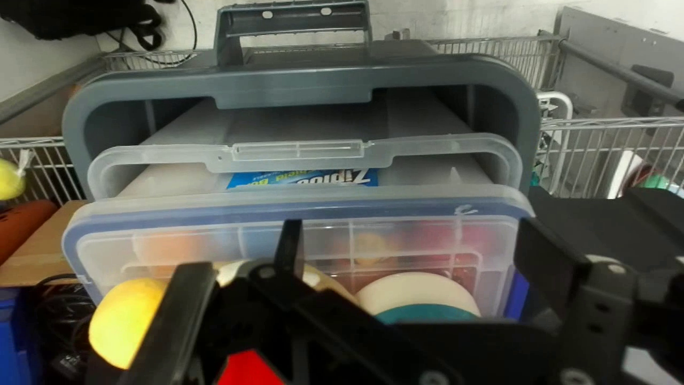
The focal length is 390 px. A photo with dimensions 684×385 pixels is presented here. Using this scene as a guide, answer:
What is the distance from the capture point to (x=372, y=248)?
1.026ft

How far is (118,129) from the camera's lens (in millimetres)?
391

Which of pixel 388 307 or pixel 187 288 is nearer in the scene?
pixel 187 288

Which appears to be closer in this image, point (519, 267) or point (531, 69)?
point (519, 267)

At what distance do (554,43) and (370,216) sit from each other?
1.145 meters

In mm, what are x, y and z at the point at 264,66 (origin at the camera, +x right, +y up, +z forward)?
(-63, 104, 321)

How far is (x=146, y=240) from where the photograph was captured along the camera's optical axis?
0.306 metres

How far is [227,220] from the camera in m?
0.300

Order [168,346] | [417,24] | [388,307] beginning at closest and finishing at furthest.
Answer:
[168,346], [388,307], [417,24]

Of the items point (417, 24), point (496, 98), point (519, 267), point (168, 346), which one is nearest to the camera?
point (168, 346)

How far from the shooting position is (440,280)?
1.063 ft

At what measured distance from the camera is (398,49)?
491mm

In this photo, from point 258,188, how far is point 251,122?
152 mm

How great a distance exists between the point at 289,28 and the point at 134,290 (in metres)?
0.260

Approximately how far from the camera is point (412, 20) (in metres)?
1.223

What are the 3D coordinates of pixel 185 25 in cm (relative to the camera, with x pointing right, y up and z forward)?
(-50.5, 54.1, 127.2)

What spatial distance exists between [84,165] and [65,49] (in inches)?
39.92

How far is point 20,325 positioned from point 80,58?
3.173ft

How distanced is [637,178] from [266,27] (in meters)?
0.876

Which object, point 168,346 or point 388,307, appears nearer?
point 168,346

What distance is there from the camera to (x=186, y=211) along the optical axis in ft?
0.976

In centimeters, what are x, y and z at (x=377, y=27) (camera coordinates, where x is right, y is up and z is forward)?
(11.3, 52.2, 123.8)

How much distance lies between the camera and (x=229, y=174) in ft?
1.213
